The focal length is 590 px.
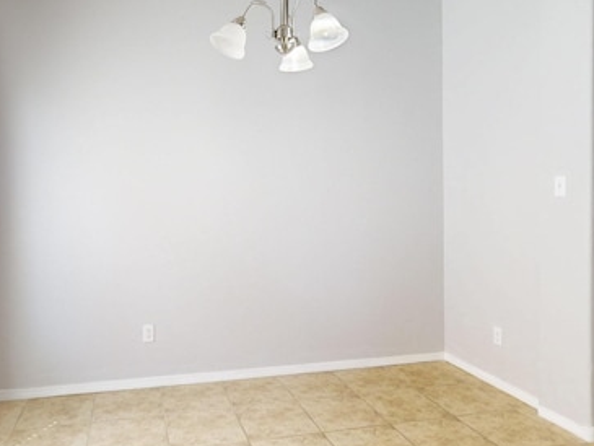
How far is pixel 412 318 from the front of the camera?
439cm

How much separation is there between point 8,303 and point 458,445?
2830 millimetres

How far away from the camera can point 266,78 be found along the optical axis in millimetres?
4066

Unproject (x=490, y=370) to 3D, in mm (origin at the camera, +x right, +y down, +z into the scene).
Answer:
(1272, 961, 3948)

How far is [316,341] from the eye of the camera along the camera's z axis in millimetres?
4264

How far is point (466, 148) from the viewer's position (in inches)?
161

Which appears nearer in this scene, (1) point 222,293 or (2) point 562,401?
(2) point 562,401

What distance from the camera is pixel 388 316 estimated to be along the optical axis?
4.35 metres

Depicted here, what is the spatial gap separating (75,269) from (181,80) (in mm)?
1427

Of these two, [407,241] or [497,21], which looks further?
[407,241]

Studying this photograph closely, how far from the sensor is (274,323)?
4195mm

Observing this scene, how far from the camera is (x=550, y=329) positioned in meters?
3.25

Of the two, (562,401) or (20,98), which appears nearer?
(562,401)

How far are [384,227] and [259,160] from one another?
103 centimetres

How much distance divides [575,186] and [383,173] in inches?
59.4

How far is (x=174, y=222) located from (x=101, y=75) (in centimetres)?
108

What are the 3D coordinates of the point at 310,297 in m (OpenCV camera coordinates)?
(0.09, 0.52, 4.23)

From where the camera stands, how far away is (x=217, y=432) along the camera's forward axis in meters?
3.30

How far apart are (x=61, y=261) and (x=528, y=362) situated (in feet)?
9.79

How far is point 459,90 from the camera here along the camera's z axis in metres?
4.13

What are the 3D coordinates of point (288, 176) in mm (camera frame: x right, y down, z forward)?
(-57, -330, 4156)
